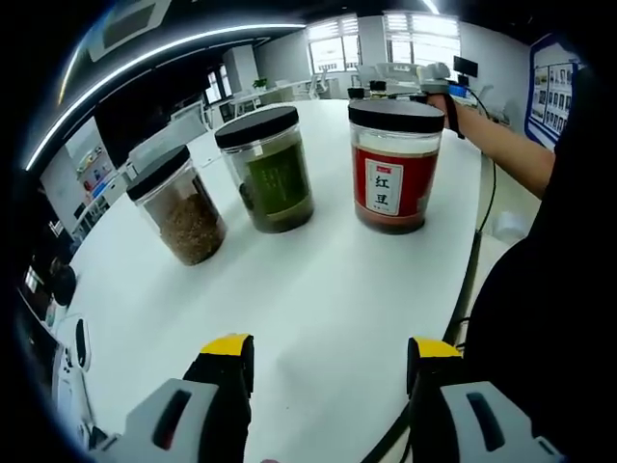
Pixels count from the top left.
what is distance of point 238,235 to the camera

22.9 cm

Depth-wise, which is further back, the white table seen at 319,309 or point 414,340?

the white table seen at 319,309

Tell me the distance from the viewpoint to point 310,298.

16.7 cm

